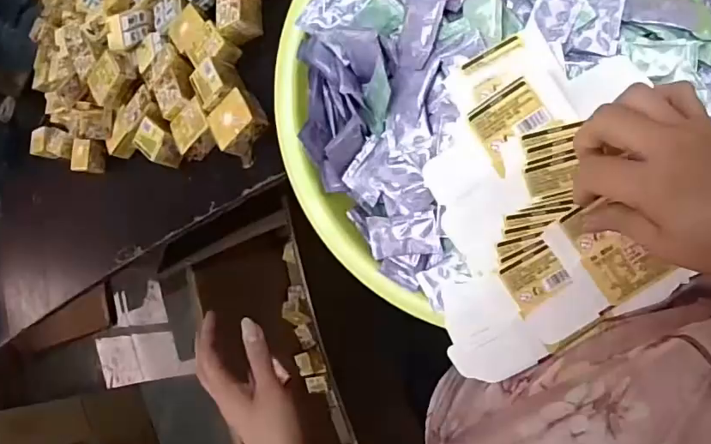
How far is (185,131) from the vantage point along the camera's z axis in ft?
1.820

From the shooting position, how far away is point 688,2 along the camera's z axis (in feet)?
0.941

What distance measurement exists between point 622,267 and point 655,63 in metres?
0.138

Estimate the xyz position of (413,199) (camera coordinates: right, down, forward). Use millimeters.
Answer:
(41, -16, 365)

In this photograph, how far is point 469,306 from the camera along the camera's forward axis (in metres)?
0.351

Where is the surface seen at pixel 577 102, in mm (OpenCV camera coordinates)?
(133, -74, 294)

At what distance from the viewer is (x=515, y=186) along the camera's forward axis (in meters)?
0.316

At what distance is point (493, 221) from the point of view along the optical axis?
328 mm

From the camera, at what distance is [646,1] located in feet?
0.982

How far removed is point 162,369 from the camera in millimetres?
1477

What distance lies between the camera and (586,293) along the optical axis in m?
0.314

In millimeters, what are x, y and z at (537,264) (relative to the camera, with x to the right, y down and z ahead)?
(114, 28, 317)

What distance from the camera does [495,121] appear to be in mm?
311
